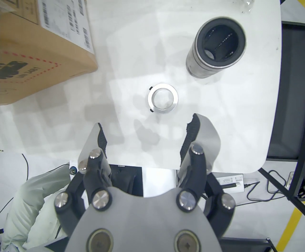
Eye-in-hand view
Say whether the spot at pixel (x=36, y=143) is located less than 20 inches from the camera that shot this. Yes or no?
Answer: yes
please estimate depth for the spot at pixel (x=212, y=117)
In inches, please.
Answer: 7.4 inches
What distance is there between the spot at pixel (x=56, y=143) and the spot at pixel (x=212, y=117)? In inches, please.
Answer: 13.7 inches
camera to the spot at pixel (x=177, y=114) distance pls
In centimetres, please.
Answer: 20.0 centimetres
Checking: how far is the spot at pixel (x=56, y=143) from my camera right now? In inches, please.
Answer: 10.7 inches
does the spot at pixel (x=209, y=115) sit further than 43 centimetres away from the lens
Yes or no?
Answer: no
